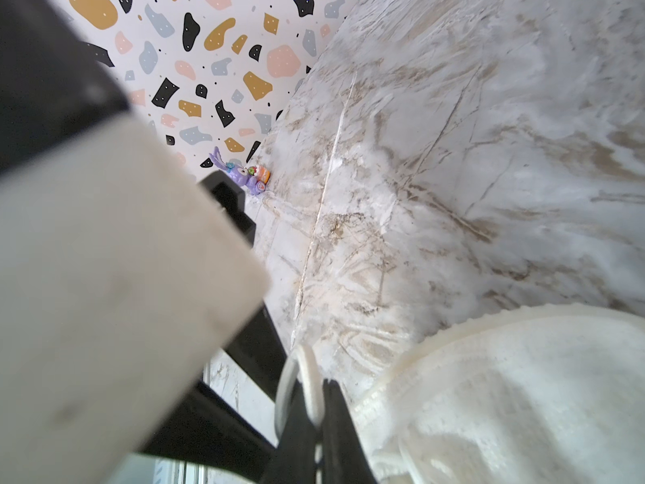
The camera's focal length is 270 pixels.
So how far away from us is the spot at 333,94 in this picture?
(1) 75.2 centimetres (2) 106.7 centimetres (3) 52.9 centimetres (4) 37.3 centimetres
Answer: (4)
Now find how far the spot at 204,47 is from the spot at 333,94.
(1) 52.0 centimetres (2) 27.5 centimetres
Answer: (2)
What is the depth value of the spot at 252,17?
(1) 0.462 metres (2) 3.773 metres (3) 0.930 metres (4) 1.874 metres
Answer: (1)
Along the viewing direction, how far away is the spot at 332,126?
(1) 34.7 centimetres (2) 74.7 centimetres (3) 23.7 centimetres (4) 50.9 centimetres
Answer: (1)
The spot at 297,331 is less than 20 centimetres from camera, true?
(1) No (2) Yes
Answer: (1)
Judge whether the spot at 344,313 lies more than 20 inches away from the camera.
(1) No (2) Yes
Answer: (1)
